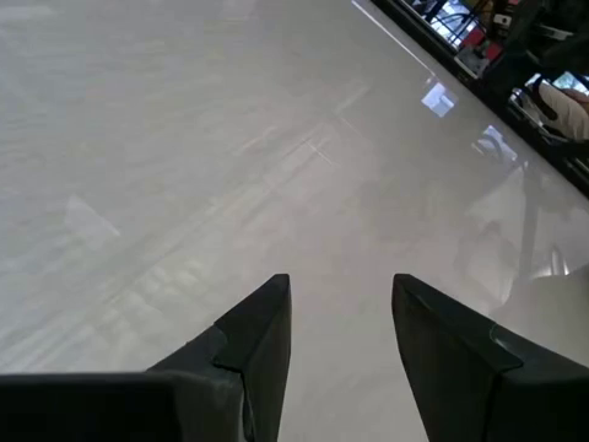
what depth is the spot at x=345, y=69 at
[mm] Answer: 444 millimeters
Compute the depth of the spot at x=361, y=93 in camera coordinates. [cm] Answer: 42.3 centimeters
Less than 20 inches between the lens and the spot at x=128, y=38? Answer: Yes
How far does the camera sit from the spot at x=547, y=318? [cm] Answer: 33.8 centimeters
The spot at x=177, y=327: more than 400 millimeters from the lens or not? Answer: No
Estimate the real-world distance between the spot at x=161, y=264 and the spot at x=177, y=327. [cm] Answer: 3.0 centimeters
